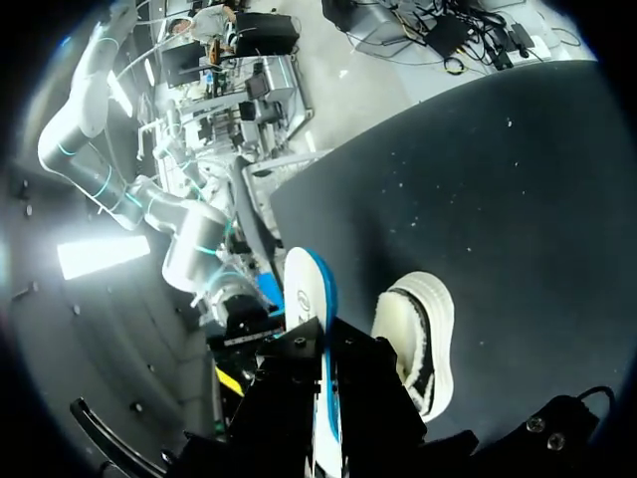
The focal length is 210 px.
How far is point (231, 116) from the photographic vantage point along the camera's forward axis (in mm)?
2979

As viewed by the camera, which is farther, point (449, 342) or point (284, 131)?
point (284, 131)

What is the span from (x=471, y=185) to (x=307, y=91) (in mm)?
1838

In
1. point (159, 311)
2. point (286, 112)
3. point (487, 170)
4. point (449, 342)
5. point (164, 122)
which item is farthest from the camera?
point (159, 311)

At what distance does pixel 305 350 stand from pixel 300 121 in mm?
1895

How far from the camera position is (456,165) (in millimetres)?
135

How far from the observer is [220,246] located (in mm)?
379

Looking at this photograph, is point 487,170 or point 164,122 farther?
point 164,122

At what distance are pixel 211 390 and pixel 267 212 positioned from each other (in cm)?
402.0

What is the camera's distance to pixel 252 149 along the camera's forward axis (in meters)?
3.08

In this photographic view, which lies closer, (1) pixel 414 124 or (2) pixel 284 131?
(1) pixel 414 124

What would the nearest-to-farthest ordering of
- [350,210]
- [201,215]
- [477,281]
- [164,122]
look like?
[477,281], [350,210], [201,215], [164,122]

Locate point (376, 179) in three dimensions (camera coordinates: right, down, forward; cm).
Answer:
(5.9, -7.4, 22.4)

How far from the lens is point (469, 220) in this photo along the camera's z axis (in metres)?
0.14

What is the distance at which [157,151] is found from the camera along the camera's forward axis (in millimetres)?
888

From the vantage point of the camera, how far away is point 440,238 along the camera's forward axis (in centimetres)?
17.6

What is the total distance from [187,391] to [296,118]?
4.51m

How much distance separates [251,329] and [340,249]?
0.20m

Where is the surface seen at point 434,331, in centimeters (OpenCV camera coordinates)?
(10.8, 8.4, 17.4)

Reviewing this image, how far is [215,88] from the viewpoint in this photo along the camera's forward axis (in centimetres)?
145.9

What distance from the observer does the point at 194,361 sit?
137.13 inches

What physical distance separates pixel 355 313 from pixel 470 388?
26.2 cm

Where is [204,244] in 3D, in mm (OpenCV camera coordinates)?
(-219, -2, 340)
